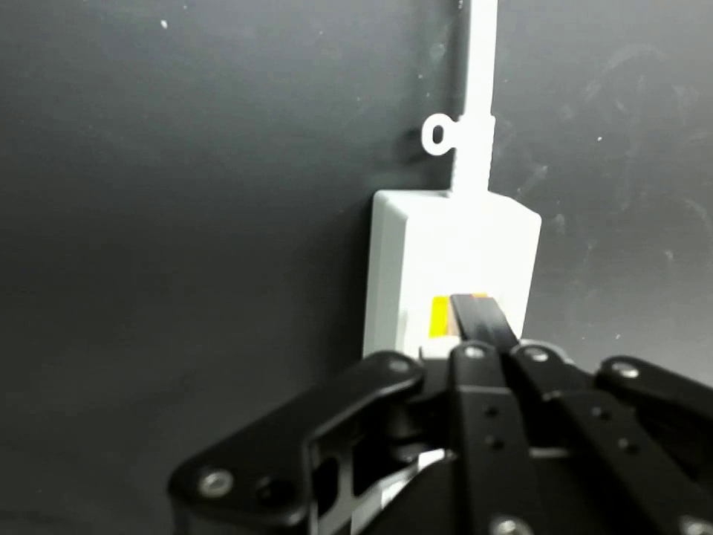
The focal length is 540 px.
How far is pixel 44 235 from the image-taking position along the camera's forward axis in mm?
184

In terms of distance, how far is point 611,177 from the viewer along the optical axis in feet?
0.768

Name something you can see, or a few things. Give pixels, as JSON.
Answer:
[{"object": "button", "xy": [438, 316]}]

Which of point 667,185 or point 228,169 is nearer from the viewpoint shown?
point 228,169

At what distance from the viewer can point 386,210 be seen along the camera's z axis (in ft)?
0.637

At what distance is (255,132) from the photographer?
19.0 cm

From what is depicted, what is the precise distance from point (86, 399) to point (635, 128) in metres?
0.246

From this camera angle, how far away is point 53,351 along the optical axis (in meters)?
0.198

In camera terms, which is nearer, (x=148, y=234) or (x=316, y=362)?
(x=148, y=234)

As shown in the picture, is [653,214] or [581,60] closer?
[581,60]

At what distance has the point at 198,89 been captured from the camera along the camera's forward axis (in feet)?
0.592

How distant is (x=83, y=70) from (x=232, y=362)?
11.4 centimetres

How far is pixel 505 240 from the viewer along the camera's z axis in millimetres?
185

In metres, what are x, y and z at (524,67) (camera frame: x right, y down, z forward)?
(0.064, -0.077, 0.207)

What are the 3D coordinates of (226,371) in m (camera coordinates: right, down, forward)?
(-0.051, 0.041, 0.218)

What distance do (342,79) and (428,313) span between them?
0.087 meters

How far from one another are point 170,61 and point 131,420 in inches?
5.25

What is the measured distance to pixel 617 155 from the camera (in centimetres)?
23.1
